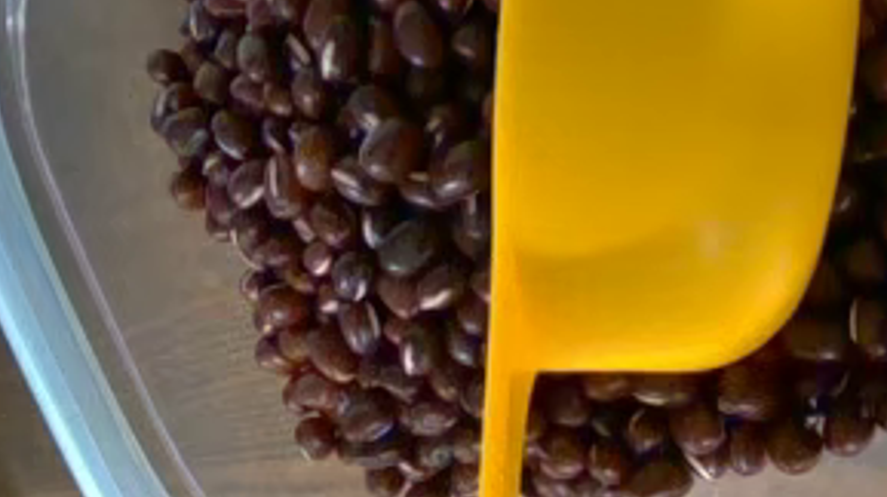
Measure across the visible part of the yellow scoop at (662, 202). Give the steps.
True span ≈ 3.0 cm
Opposite edges: (495, 188), (826, 216)
Span in pixels = √((826 - 495)² + (216 - 188)²) = 332 px
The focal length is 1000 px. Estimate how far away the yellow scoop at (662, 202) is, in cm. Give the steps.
Distance from the camera = focal length × true span / span in pixels = 1000 × 3.0 / 332 = 9.0 cm
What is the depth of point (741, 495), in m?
0.167
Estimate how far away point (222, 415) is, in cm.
23.8
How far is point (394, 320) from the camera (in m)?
0.126
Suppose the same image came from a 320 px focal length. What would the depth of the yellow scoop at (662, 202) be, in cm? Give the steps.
Distance from the camera = focal length × true span / span in pixels = 320 × 3.0 / 332 = 2.9 cm
